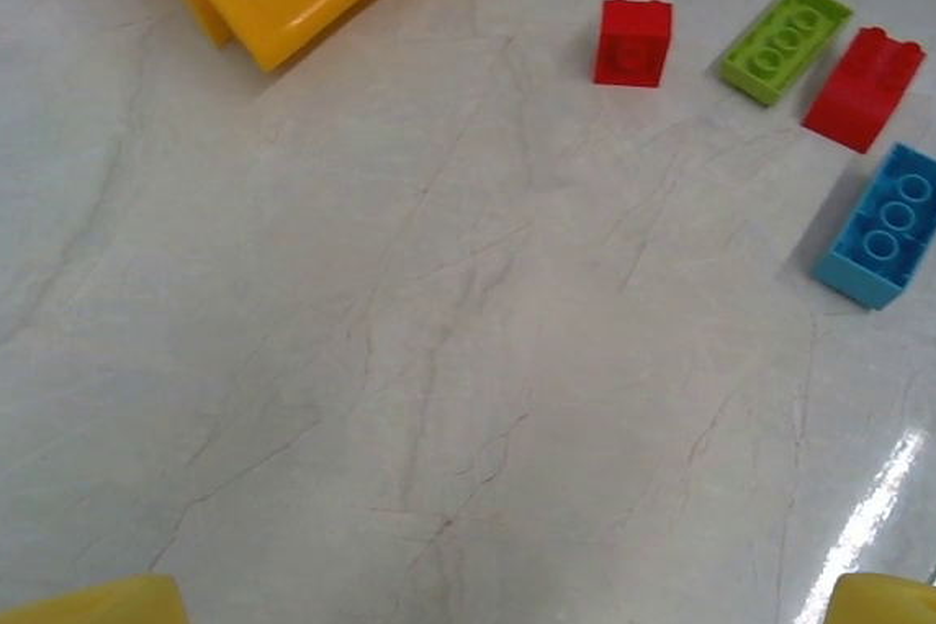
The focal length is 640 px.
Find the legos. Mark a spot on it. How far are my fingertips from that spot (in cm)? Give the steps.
Where the fingertips would meet: pixel (505, 609), depth ≈ 9.3 cm
Legos: pixel (889, 225), depth ≈ 25.5 cm
Ahead = object depth - fingertip depth = 25.5 - 9.3 = 16.2 cm
Right of the fingertips ≈ 15.5 cm
Down from the fingertips ≈ -9.1 cm
Straight-line distance = √(ahead² + right² + down²) = √(16.2² + 15.5² + (-9.1)²) = 24.2 cm
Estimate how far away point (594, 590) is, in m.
0.234
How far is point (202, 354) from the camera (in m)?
0.270
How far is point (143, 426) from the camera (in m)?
0.261
